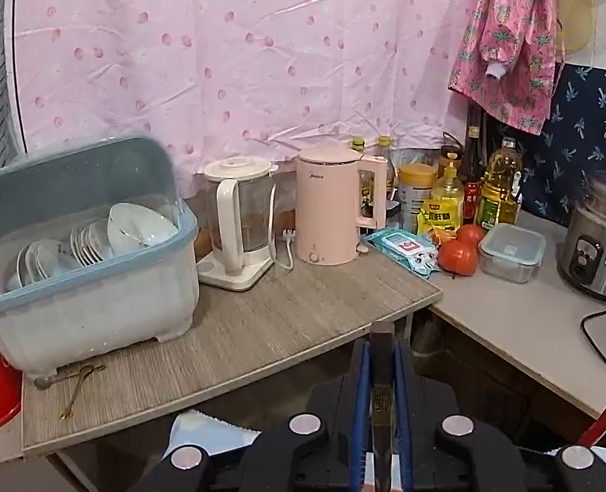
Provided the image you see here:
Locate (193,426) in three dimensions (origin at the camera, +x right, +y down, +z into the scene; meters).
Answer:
(-0.169, 0.255, 0.505)

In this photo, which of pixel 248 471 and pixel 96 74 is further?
pixel 96 74

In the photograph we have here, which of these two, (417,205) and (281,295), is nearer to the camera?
(281,295)

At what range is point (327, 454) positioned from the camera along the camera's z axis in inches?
2.92

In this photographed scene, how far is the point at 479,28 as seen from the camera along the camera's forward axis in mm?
827

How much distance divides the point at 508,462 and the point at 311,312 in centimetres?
63.4

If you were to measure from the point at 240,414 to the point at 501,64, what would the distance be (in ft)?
3.622

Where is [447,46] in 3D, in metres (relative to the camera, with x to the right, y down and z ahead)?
(0.394, -0.587, 0.963)

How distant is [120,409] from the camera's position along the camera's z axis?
0.486m

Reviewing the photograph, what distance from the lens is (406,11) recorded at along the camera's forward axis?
0.880 m

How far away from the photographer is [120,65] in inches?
24.05

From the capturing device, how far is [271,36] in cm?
73.3

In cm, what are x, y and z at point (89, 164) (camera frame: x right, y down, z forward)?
(-37.8, -13.6, 59.0)

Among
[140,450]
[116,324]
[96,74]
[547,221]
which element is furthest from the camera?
[547,221]

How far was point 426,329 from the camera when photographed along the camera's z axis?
0.899 metres

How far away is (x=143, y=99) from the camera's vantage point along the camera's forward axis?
650 millimetres

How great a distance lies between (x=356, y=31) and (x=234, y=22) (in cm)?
31.4

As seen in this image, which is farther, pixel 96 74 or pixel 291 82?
pixel 291 82

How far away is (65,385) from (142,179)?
381mm

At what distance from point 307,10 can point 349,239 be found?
1.701ft

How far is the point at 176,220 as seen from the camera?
64.1 centimetres

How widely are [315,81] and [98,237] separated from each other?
568 mm

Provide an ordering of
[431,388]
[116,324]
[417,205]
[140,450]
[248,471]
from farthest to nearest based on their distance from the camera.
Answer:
[417,205] → [140,450] → [116,324] → [431,388] → [248,471]
